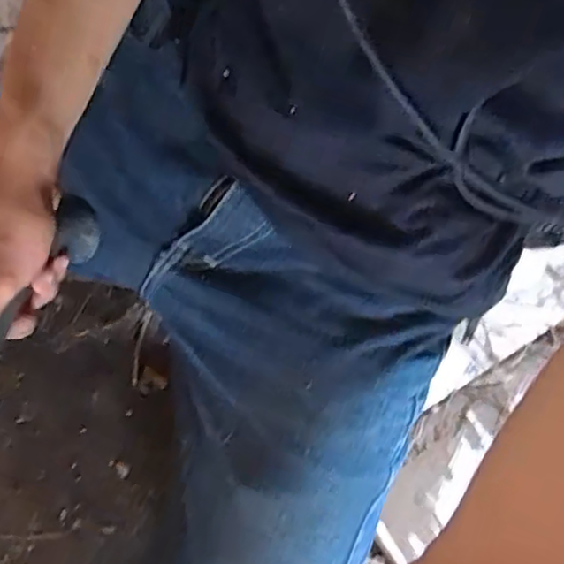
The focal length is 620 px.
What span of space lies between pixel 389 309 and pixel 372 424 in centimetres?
8.7

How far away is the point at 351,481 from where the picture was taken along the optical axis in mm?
467

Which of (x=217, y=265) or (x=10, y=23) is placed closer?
(x=217, y=265)

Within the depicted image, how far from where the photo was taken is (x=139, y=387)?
68.1 centimetres

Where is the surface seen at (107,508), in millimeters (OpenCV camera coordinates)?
(-193, 251, 637)

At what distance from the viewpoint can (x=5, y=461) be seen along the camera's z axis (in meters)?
0.65

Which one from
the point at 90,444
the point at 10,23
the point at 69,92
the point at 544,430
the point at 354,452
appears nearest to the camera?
the point at 544,430

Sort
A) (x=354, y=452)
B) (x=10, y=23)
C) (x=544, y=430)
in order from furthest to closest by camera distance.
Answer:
(x=10, y=23) > (x=354, y=452) > (x=544, y=430)

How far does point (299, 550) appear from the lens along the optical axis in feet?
1.54

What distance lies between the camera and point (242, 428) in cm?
48.2

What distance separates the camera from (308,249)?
44.5 cm

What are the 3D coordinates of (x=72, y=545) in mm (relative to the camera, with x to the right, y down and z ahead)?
(-229, 289, 622)

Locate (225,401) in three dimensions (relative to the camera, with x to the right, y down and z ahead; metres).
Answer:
(-0.048, 0.098, 0.492)

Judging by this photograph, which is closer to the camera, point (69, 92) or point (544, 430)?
point (544, 430)

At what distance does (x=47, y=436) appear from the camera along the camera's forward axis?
66.0 cm

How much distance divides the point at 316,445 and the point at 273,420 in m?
0.04

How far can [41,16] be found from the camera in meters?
0.36

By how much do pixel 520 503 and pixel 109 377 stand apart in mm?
595

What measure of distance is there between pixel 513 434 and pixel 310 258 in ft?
0.95

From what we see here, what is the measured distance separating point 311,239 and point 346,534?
0.754 feet

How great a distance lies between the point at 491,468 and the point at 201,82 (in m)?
0.33

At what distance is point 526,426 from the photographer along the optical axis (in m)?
0.16

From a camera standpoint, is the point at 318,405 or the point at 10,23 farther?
the point at 10,23
